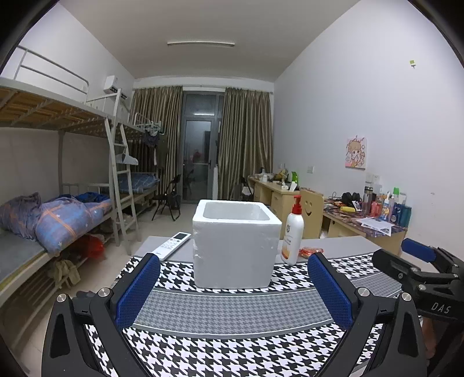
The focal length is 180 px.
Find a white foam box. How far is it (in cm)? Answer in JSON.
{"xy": [236, 246], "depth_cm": 34.1}
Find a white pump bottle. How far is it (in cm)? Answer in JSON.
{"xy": [293, 232], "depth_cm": 46.1}
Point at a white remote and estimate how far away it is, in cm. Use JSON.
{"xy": [172, 245], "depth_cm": 51.0}
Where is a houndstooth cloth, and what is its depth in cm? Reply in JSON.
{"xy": [232, 307], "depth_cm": 30.8}
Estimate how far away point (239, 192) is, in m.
3.555
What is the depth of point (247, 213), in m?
0.495
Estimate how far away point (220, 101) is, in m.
3.719
